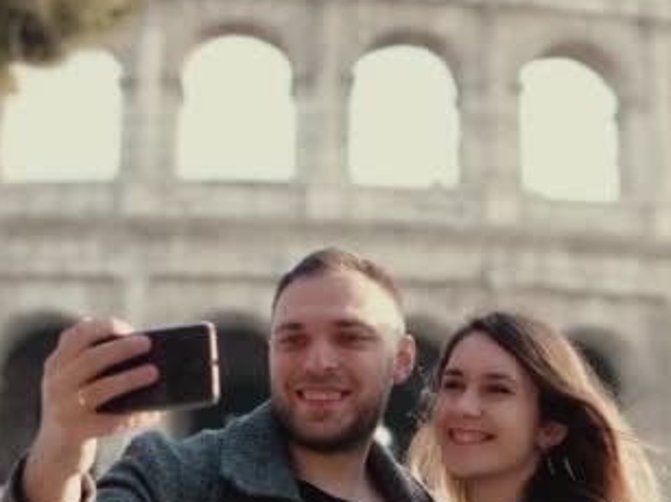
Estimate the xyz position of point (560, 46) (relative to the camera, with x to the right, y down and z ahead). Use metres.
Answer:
(3.25, -2.95, 19.01)

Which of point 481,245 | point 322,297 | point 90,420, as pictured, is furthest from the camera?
point 481,245

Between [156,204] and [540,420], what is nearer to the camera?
[540,420]

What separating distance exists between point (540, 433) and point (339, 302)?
0.56m

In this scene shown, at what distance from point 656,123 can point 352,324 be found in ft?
55.6

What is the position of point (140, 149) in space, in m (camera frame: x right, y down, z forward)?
(-2.59, -1.36, 17.93)

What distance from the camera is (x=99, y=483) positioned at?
2340 mm

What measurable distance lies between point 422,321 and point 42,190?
5330 millimetres

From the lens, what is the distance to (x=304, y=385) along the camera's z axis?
2.41 m

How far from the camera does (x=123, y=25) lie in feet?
32.0

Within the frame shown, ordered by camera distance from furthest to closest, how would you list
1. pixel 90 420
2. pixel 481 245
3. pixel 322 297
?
pixel 481 245 > pixel 322 297 > pixel 90 420

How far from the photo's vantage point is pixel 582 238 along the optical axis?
57.4ft

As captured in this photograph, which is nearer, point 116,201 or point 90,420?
point 90,420

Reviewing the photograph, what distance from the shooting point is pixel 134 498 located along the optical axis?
2305 millimetres

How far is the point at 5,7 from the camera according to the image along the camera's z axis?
29.9 feet

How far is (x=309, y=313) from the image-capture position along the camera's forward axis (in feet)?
7.94

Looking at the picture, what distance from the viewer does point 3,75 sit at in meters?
9.59

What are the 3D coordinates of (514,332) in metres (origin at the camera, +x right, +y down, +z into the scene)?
(0.36, 0.16, 2.65)

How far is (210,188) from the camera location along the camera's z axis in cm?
1762

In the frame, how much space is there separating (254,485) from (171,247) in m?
15.2

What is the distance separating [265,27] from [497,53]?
3266 millimetres

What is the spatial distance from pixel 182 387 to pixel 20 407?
670 inches

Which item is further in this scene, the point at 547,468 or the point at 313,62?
the point at 313,62
